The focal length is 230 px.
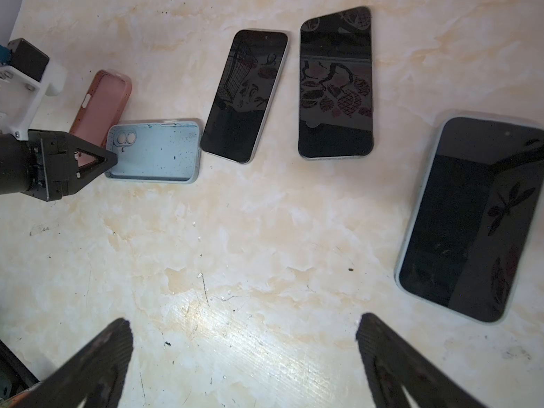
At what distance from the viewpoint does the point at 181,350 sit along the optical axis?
263 mm

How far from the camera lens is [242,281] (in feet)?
0.838

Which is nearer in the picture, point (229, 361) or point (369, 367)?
point (369, 367)

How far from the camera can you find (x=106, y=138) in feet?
1.030

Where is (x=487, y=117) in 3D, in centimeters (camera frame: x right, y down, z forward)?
(18.3, -7.0, 22.4)

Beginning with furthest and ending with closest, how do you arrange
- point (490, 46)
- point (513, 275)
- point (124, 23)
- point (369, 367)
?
1. point (124, 23)
2. point (490, 46)
3. point (513, 275)
4. point (369, 367)

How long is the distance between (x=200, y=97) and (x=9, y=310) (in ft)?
1.457

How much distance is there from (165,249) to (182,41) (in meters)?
0.266

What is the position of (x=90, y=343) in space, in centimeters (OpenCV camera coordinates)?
(-6.1, 4.3, 7.2)

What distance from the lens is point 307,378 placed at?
0.234m

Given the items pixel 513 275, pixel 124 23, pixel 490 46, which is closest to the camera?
pixel 513 275

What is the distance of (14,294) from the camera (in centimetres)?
33.5

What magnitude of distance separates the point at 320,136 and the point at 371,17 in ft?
0.394

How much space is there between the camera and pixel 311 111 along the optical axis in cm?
24.8

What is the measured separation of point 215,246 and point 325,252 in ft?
0.393

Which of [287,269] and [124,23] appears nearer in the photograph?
[287,269]

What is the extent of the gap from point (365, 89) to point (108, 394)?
0.273 metres

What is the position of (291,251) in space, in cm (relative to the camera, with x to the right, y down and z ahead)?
(1.8, 4.5, 24.7)

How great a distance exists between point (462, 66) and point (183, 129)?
0.958 feet

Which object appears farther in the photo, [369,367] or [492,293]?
[492,293]

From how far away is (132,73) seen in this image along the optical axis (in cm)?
31.9

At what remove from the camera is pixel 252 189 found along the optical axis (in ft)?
0.861

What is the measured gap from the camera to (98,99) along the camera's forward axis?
0.328 m
